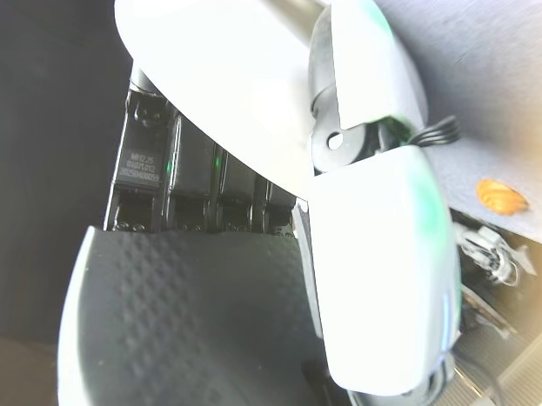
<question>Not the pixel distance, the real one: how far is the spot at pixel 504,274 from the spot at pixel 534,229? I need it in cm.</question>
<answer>87.4 centimeters.</answer>
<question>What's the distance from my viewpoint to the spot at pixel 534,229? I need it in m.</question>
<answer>0.251 meters.</answer>
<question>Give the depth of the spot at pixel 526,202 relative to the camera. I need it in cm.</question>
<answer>22.2 centimeters.</answer>
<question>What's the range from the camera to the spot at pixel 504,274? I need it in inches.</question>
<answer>35.8 inches.</answer>
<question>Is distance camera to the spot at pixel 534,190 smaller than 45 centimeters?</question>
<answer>Yes.</answer>
